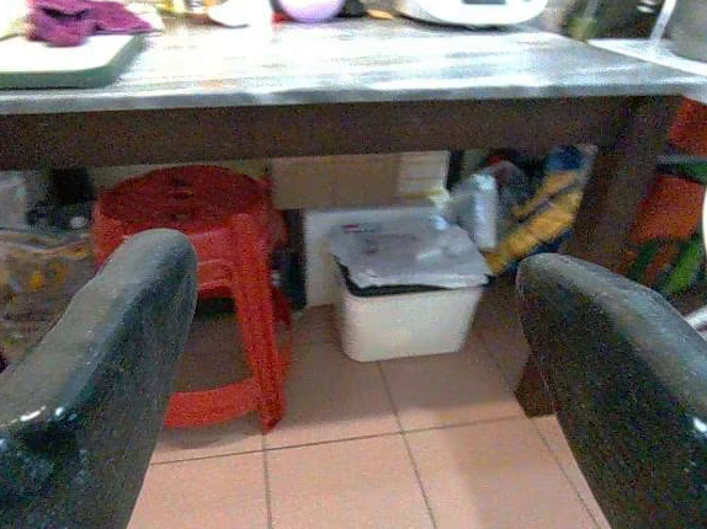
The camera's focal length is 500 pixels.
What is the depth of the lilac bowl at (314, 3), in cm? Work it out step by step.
Real span ≈ 12.8 cm
Opposite edges: (278, 3), (344, 3)
Apparent span = 344 − 278 = 66 px
Distance from the camera = focal length × real span ÷ apparent span = 500 × 12.8 ÷ 66 = 97.0 cm
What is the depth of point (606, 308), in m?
0.074
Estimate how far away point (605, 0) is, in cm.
107.9
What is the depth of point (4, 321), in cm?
102.2
